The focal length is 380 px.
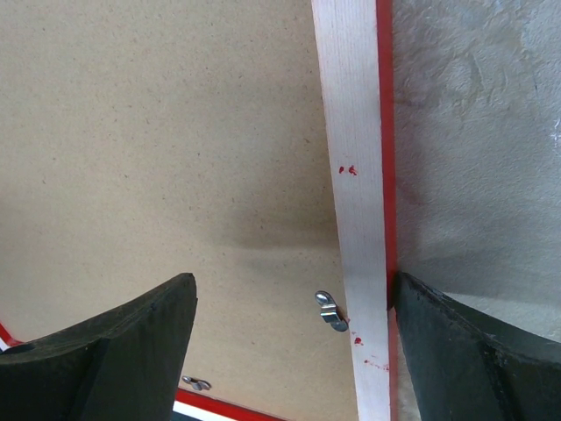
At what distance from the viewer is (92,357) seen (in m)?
0.075

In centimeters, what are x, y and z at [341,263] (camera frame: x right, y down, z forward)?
(2.5, 2.2, 15.4)

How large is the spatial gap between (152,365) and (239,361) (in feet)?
0.439

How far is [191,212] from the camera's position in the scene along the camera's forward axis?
0.575ft

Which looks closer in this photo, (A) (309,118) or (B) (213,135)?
(A) (309,118)

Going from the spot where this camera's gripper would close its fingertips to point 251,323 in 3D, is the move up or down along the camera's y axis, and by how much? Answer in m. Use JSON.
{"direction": "down", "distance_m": 0.032}

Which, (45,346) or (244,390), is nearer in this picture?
(45,346)

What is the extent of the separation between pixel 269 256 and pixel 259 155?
49mm

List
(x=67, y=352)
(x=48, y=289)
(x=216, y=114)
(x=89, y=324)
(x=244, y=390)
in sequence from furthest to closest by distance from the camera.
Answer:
(x=48, y=289) > (x=244, y=390) > (x=216, y=114) > (x=89, y=324) > (x=67, y=352)

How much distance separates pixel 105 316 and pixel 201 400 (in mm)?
206

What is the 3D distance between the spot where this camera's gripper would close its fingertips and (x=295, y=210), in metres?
0.028

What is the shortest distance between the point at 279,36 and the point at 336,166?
4.3cm

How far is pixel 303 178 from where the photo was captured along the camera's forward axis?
0.458 ft

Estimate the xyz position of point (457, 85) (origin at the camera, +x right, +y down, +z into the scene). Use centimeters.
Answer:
(4.9, -3.5, 10.3)

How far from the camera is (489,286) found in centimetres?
13.4

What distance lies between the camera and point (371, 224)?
12.9cm

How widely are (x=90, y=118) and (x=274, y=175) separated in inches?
3.44

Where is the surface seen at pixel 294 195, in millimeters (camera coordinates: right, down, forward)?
(5, -6, 146)

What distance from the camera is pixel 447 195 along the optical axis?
0.122 meters

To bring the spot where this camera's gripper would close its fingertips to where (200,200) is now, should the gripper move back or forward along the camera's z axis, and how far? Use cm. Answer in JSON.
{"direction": "forward", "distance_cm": 2.1}

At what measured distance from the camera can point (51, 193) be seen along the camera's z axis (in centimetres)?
21.1

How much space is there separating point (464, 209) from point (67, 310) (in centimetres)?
28.1

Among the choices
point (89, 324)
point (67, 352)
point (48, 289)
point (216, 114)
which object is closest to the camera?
point (67, 352)

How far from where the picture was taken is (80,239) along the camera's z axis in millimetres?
223

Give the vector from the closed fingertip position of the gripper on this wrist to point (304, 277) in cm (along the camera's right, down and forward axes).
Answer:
(0.6, 0.1, 1.9)

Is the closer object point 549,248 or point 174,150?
point 549,248

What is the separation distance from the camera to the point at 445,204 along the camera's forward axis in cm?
12.4
